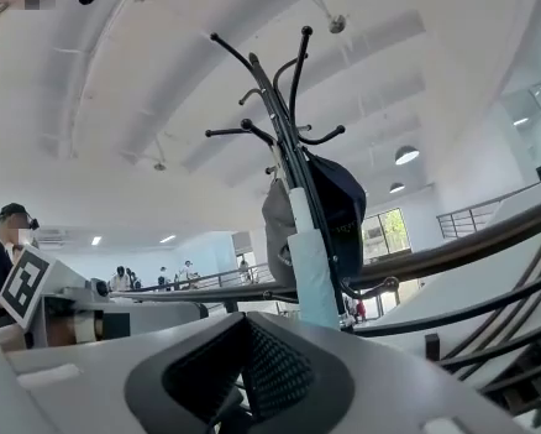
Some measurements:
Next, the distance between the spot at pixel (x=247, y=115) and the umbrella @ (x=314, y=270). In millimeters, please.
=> 3372
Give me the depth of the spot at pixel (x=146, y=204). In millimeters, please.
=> 3346
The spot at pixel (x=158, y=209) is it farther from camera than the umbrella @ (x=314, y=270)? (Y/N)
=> Y.
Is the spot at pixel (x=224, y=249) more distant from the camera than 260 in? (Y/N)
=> N.
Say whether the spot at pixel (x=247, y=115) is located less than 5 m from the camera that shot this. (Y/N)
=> Y.
